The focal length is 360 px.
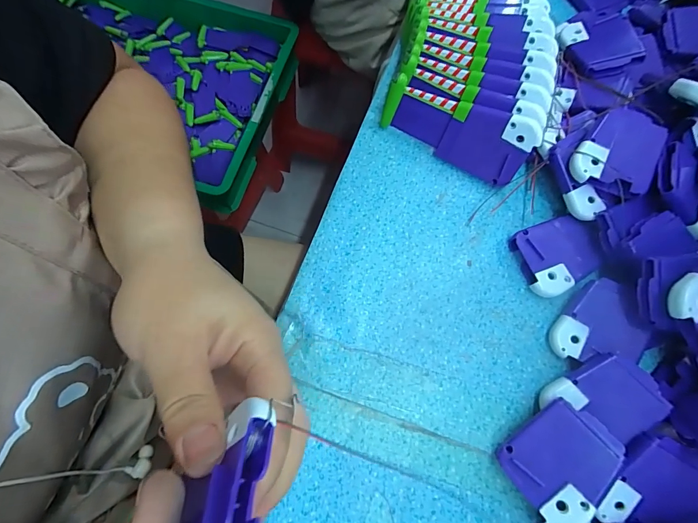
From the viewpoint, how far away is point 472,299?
0.871 feet

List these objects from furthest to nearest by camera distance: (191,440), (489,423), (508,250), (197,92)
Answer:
(197,92) > (508,250) > (489,423) > (191,440)

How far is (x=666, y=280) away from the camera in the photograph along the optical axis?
0.225 meters

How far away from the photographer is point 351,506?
221mm

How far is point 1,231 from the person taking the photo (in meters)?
0.170

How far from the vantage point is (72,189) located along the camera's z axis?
7.96 inches

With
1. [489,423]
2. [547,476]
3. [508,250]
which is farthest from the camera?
[508,250]

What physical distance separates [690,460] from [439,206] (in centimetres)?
21.5

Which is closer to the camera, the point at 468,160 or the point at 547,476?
the point at 547,476

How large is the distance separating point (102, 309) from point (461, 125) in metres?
0.283

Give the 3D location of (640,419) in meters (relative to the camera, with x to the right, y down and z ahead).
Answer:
(0.177, 0.096, 0.221)

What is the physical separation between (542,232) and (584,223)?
0.035 m

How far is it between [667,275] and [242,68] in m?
0.644

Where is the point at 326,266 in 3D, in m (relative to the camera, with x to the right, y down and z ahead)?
(-0.017, 0.004, 0.271)

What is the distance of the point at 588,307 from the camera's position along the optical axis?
0.821 feet

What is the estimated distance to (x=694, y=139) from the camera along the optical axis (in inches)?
10.68

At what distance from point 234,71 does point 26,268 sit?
0.547 m

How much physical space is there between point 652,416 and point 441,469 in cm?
13.0

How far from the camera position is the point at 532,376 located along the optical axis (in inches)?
9.81

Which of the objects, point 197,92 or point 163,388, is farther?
point 197,92

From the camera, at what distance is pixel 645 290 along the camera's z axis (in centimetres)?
22.9

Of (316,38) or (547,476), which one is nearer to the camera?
(547,476)

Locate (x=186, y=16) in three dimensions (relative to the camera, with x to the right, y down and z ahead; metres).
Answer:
(-0.302, -0.457, 0.677)
